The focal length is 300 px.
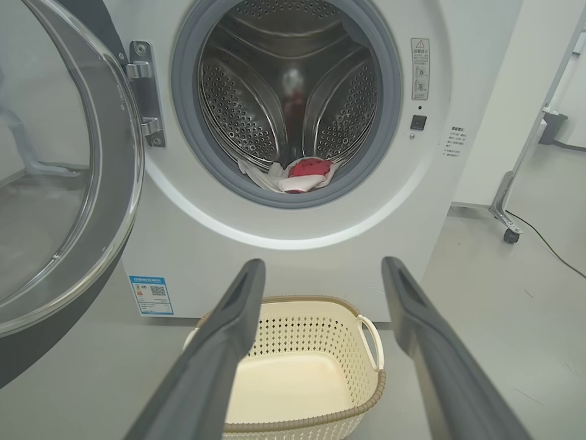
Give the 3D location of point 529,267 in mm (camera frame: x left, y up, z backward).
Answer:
(-822, -166, -959)

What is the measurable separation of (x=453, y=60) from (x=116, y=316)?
0.782 m

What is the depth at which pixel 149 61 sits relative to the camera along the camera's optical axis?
1.364 feet

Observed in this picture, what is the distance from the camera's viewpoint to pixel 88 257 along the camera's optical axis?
11.18 inches

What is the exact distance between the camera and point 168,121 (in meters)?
0.452

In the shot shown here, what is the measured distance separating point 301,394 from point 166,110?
1.701 feet

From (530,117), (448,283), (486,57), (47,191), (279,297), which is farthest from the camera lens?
(530,117)

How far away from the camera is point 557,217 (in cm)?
136.4

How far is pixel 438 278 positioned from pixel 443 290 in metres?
0.052

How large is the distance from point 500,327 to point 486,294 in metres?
0.131

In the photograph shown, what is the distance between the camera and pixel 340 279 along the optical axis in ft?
1.889

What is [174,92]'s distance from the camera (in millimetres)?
433

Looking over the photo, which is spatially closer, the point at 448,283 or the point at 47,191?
the point at 47,191

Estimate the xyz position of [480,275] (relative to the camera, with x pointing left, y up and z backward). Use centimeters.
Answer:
(-60.0, -17.8, -90.3)

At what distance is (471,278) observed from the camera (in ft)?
2.893

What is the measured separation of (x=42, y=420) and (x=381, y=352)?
1.797 ft

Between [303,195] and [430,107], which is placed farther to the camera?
[303,195]

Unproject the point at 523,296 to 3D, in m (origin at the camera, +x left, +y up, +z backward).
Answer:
(-0.691, -0.228, -0.825)

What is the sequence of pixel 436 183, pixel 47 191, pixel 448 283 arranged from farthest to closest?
pixel 448 283 → pixel 436 183 → pixel 47 191

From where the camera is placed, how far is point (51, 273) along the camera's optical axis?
0.278m

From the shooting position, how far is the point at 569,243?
1.140 m

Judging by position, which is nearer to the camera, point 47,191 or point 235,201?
point 47,191

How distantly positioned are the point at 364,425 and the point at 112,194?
1.690 ft
